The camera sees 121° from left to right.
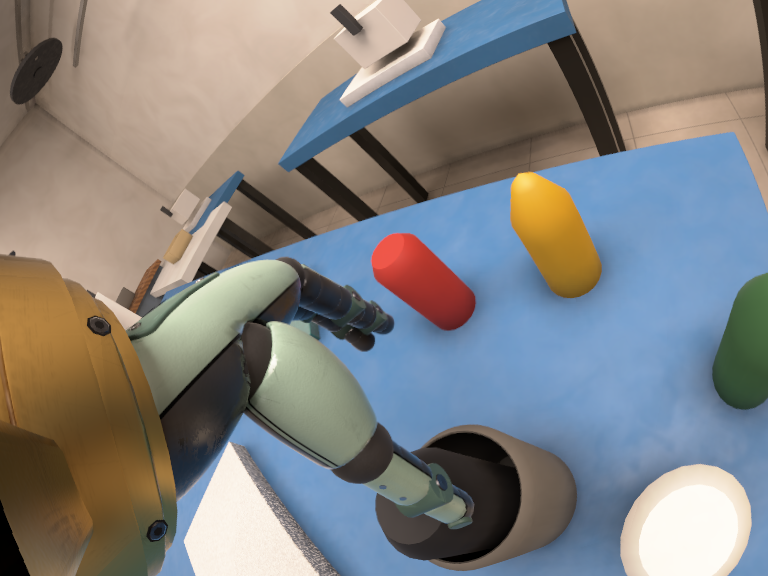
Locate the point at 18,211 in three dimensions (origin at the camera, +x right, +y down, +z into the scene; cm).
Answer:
(-378.3, -79.2, 231.8)

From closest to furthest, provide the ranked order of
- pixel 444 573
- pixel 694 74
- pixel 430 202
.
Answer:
pixel 444 573 → pixel 430 202 → pixel 694 74

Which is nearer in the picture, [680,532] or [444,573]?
[680,532]

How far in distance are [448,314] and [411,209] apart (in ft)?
0.773

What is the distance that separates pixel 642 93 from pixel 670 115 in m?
0.153

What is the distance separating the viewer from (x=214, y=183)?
283.7 centimetres

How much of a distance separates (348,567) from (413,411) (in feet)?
0.599

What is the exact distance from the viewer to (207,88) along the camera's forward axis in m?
1.962

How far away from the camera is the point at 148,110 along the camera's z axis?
7.419ft

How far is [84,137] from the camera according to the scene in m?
2.804

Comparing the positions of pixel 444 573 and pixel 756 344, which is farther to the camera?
pixel 444 573

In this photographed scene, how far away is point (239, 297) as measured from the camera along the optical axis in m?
0.081

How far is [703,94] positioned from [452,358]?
166.3cm

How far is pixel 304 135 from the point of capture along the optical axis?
4.274 feet

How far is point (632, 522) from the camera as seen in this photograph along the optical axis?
10.1 cm

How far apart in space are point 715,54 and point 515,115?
0.998 m

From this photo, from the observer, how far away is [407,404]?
1.179 feet

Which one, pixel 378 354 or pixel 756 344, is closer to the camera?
pixel 756 344

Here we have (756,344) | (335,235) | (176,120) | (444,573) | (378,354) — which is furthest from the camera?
(176,120)

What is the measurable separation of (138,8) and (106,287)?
110.43 inches

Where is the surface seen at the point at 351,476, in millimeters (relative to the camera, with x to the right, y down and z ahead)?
(-8, 48, 84)

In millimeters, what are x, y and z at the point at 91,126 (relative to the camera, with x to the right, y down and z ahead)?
(-2996, -1654, 2595)

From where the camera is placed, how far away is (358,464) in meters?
0.083
